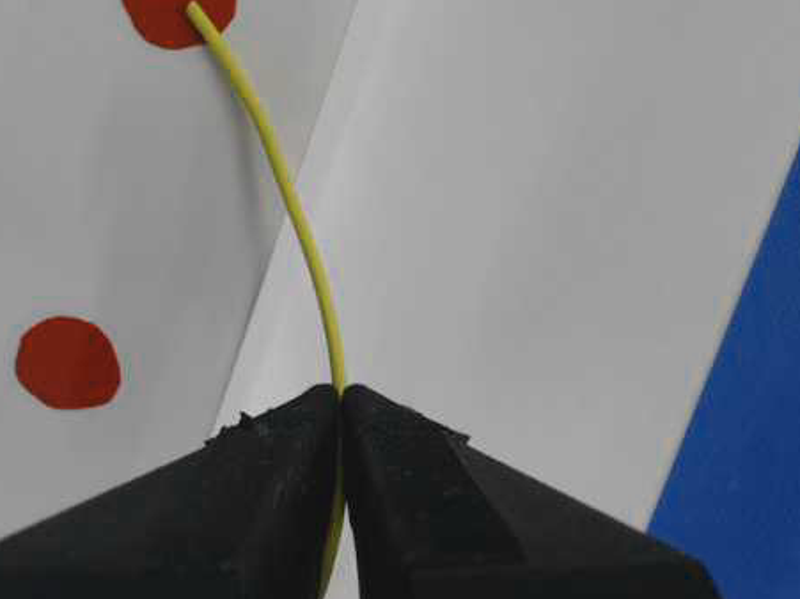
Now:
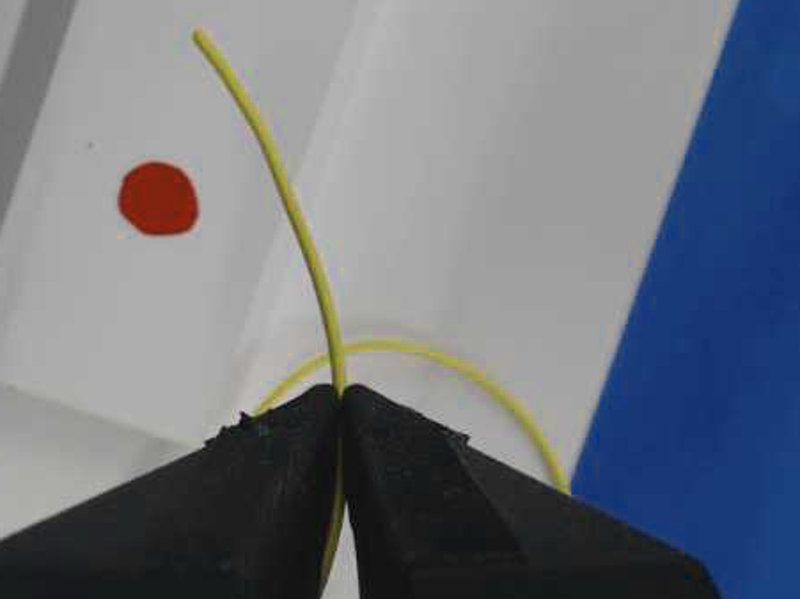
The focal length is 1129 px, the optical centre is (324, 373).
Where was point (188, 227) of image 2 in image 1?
[108, 398]
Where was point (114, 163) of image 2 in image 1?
[6, 320]
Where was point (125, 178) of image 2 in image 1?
[23, 337]
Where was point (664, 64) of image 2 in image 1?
[734, 145]
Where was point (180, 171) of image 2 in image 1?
[94, 327]
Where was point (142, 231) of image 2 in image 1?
[48, 404]
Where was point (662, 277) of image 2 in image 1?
[721, 405]
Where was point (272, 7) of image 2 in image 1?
[208, 112]
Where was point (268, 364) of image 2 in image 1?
hidden
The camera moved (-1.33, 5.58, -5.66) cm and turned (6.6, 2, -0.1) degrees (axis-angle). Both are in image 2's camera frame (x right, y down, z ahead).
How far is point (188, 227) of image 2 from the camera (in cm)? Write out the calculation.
In image 1: (108, 398)
Lens distortion: small
Without the rotation = (108, 398) rotated by (-6.6, -2, 0.1) degrees = (64, 529)
Parallax in y = 529 - 227 = 302 px
Pixels from centre = 529 - 373 = 156 px
Depth = (focal length · move down - pixels from centre · move ahead) / parallax = (1129 · 5.58 - 156 · (-5.66)) / 302 = (6299.82 - (-882.96)) / 302 = 7182.78 / 302 = 23.8 cm
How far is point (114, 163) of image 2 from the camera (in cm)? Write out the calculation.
In image 1: (6, 320)
Lens distortion: small
Without the rotation = (6, 320) rotated by (-6.6, -2, 0.1) degrees = (-37, 450)
Parallax in y = 450 - 163 = 287 px
Pixels from centre = 450 - 373 = 77 px
Depth = (focal length · move down - pixels from centre · move ahead) / parallax = (1129 · 5.58 - 77 · (-5.66)) / 287 = (6299.82 - (-435.82)) / 287 = 6735.64 / 287 = 23.5 cm
